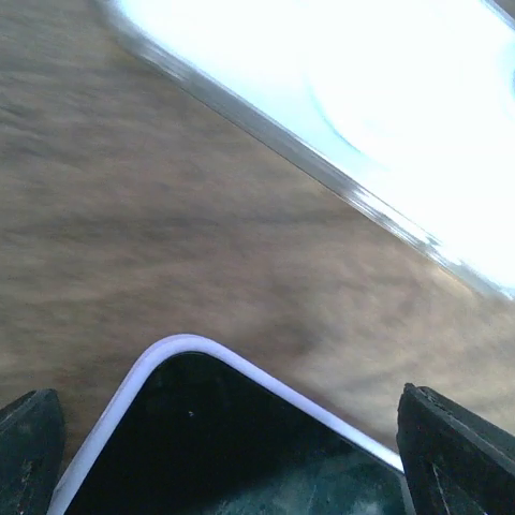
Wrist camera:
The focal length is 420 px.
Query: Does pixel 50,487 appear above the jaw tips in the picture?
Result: No.
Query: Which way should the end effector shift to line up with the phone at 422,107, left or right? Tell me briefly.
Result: The lateral correction needed for the phone at 422,107 is to the right.
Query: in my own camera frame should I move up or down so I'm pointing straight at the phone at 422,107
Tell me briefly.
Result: In image space, the end effector points at the phone at 422,107 after moving up.
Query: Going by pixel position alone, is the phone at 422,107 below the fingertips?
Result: No.
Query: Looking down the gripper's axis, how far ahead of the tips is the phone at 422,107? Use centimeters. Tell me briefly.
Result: The axial distance from the jaws to the phone at 422,107 is 5.1 centimetres.
